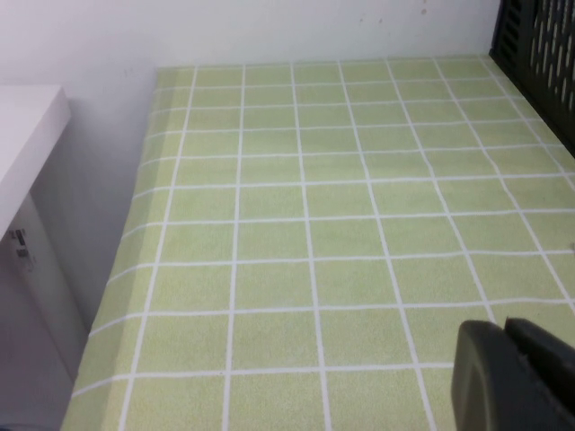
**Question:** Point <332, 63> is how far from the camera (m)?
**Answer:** 0.582 m

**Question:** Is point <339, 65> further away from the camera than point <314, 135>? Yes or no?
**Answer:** yes

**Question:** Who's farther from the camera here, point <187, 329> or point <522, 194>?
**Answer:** point <522, 194>

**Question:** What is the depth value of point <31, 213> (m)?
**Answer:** 0.601 m

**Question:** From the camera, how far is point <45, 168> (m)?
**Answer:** 0.644 m

